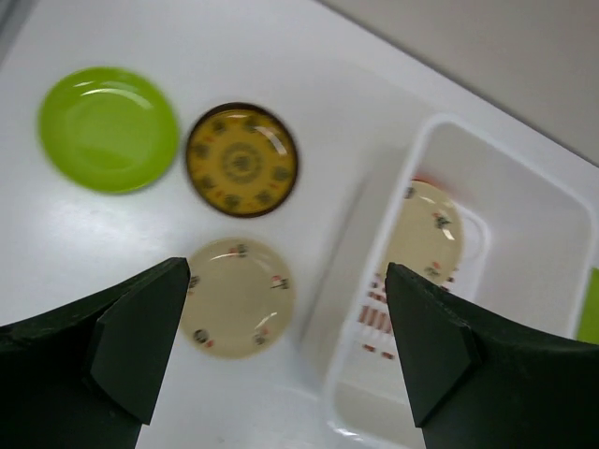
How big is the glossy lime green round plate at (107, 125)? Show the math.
Physical span ≈ 14.9 cm
Edge pixels: (108, 67), (108, 192)
Span in pixels = 192 - 67 = 125 px
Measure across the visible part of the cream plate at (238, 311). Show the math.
Physical span ≈ 14.8 cm
Edge pixels: (230, 357), (247, 240)
Span in pixels = √((247 - 230)² + (357 - 240)²) = 118 px
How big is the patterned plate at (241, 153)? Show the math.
Physical span ≈ 14.8 cm
Edge pixels: (200, 118), (283, 201)
Span in pixels = √((283 - 200)² + (201 - 118)²) = 117 px
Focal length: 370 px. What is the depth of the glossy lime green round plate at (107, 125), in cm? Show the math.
Depth = focal length · physical span / span in pixels = 370 · 14.9 / 125 = 44.1 cm
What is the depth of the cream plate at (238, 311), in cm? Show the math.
Depth = focal length · physical span / span in pixels = 370 · 14.8 / 118 = 46.4 cm
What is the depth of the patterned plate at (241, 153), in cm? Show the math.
Depth = focal length · physical span / span in pixels = 370 · 14.8 / 117 = 46.8 cm
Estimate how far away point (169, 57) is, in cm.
46.9
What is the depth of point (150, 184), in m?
0.450
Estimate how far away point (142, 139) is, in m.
0.446
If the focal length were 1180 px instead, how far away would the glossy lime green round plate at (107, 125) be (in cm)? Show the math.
Depth = focal length · physical span / span in pixels = 1180 · 14.9 / 125 = 140.7 cm
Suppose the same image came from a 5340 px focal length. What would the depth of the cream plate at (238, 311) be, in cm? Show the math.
Depth = focal length · physical span / span in pixels = 5340 · 14.8 / 118 = 669.8 cm
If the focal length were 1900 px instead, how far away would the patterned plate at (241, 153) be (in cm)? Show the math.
Depth = focal length · physical span / span in pixels = 1900 · 14.8 / 117 = 240.3 cm
